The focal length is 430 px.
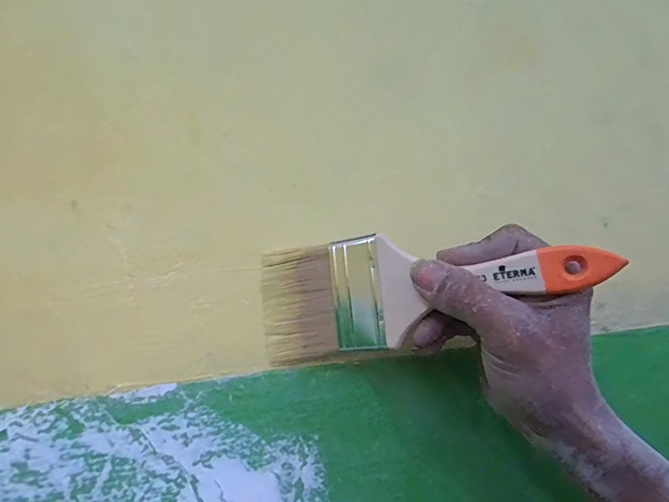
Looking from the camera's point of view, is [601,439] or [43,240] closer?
[601,439]

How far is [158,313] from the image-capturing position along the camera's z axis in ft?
0.908

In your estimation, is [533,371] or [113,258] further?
[113,258]

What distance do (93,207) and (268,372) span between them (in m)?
0.163

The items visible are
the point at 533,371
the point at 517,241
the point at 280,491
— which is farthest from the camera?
the point at 280,491

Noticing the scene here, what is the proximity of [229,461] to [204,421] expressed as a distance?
1.16 inches

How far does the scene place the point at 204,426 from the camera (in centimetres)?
26.9

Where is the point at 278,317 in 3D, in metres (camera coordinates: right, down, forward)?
(-0.038, 0.045, 0.286)

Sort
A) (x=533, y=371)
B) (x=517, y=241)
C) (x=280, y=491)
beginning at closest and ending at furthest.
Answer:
(x=533, y=371)
(x=517, y=241)
(x=280, y=491)

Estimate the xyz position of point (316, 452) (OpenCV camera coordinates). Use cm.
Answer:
(-1.2, 13.2, 27.8)

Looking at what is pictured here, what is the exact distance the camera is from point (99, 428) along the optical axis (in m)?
0.257

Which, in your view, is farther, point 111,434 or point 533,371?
point 111,434

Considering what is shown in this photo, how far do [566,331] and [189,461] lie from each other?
23.4cm

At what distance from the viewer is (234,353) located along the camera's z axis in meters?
0.282

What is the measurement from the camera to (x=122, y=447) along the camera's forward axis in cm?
25.8

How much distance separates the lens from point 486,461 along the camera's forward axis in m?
0.300

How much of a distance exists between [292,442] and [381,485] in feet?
0.216

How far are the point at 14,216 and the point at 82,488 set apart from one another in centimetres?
17.5

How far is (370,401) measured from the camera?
0.947ft

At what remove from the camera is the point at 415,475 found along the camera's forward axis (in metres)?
0.286

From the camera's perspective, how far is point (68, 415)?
256 mm

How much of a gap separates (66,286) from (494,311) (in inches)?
10.17

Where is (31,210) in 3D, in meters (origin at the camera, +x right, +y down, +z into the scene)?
(-0.199, -0.026, 0.275)
